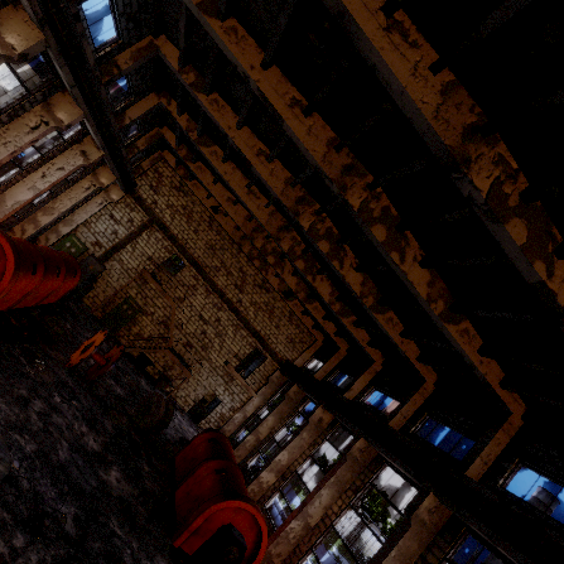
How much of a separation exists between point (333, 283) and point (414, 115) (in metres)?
13.9

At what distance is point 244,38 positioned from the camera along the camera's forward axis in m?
10.8

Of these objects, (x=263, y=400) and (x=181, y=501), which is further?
(x=263, y=400)

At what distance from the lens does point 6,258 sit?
11243 mm

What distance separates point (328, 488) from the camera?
1618 cm

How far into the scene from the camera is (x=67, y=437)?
38.1 ft

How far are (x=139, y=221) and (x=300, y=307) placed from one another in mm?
12824

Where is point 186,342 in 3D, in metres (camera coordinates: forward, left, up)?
(28.10, 6.58, -4.08)

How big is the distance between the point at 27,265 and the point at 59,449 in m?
5.76

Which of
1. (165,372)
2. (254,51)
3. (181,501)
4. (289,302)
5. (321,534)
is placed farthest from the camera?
(289,302)

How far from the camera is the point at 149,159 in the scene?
27073 mm

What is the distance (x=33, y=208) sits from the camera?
20.9 meters

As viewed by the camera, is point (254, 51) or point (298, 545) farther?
point (298, 545)

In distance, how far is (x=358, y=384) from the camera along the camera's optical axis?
845 inches

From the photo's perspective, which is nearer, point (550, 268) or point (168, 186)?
point (550, 268)

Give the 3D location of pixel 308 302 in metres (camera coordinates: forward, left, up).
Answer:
(25.48, -1.67, -1.20)

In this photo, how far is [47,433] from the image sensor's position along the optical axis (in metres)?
10.8

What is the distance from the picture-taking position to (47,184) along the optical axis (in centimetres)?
1759

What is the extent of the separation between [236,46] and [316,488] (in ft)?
51.9

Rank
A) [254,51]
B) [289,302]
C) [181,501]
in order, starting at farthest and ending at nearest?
[289,302]
[181,501]
[254,51]

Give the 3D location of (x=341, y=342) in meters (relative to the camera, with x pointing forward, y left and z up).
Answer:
(26.06, -3.80, -3.80)

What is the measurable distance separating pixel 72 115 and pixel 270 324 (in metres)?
19.3

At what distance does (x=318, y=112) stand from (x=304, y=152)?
3.82 feet
